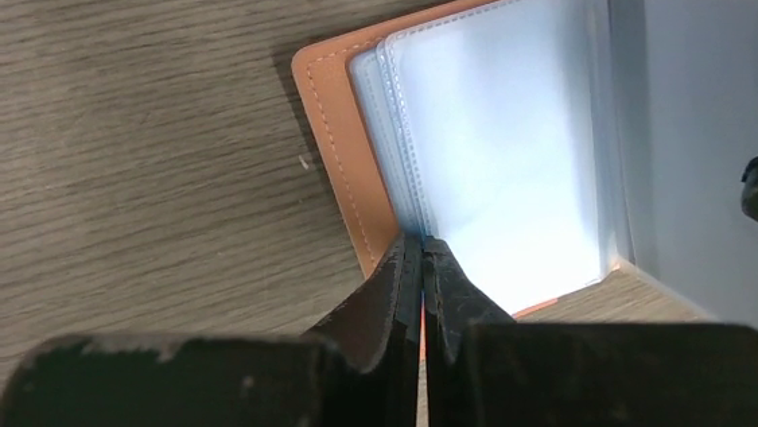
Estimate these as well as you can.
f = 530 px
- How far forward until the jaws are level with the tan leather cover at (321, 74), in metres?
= 0.02
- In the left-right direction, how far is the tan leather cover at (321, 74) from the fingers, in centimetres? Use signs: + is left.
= 2
